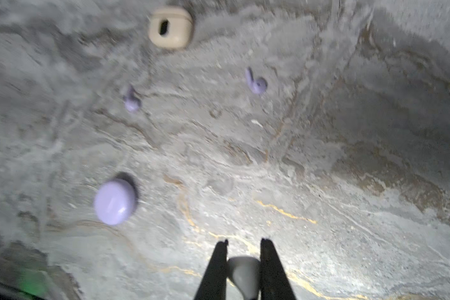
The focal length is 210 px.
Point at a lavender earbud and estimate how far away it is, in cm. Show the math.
Pixel: (258, 85)
Opposite edges: (245, 75), (265, 91)
Apparent size = sqrt((265 - 245)^2 + (91 - 75)^2) = 26 px
Real size ≈ 3.0 cm
Depth = focal length * real size / apparent size = 210 * 3.0 / 26 = 24.2 cm
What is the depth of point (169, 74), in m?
0.270
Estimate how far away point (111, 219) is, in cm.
24.5
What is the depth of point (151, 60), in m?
0.278
